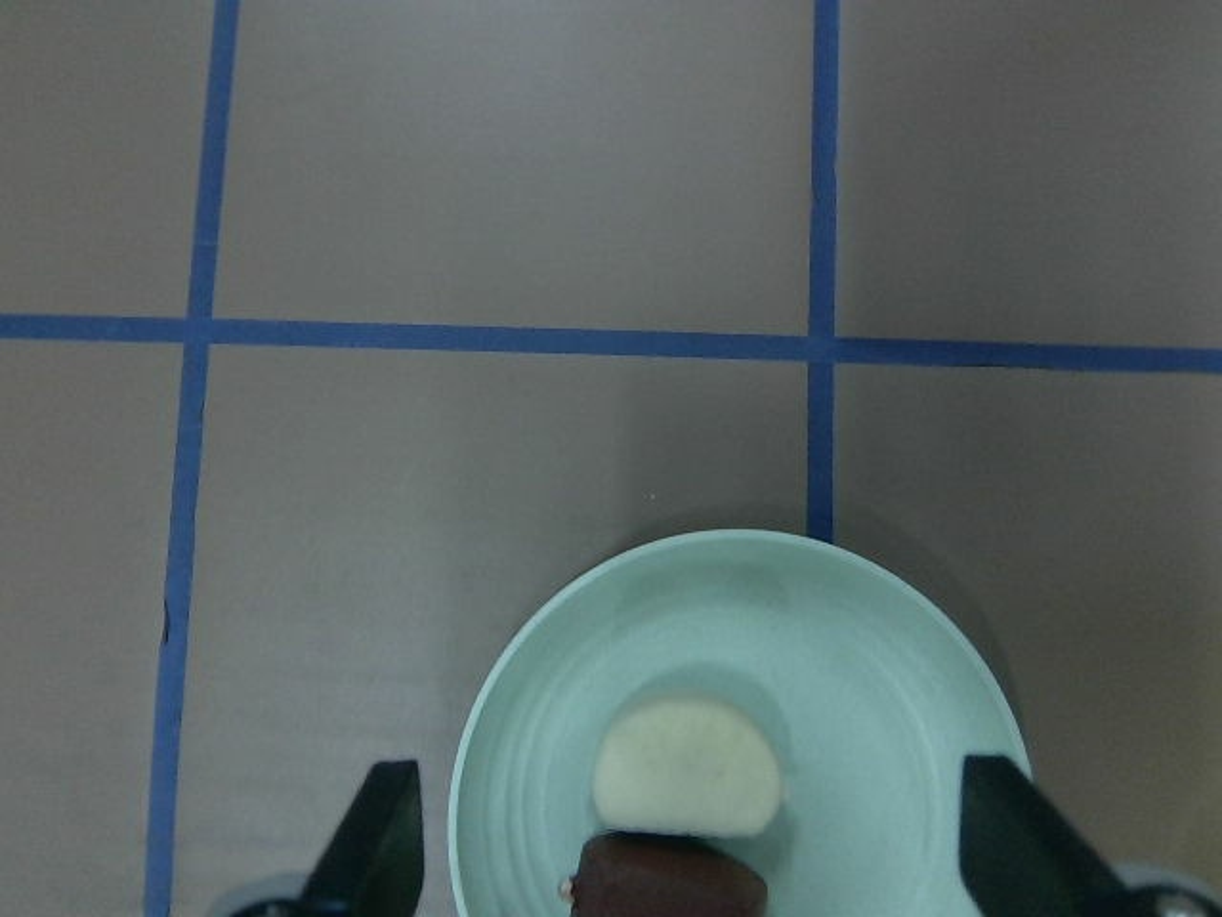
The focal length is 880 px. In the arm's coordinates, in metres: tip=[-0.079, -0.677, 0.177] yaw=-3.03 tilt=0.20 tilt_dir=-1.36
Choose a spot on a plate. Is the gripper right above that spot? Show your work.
Plate: pixel (871, 698)
Where the gripper would land: (660, 656)
Offset right in the picture: about 0.078 m
Offset up in the picture: about -0.016 m
Picture right, in the arm's axes = (cos(yaw), sin(yaw)) = (cos(-3.03), sin(-3.03)) = (-0.994, -0.111)
Picture up, in the arm's axes = (-sin(yaw), cos(yaw)) = (0.111, -0.994)
Move = offset right * picture right + offset up * picture up = 0.078 * (-0.994, -0.111) + (-0.016) * (0.111, -0.994) = (-0.079, 0.007) m
Goal = tip + move = (-0.079, -0.677) + (-0.079, 0.007) = (-0.158, -0.670) m
Length of the move = sqrt((-0.079)^2 + 0.007^2) = 0.079 m
Lined up (within 0.02 m)? 0.079 >= 0.02, so no
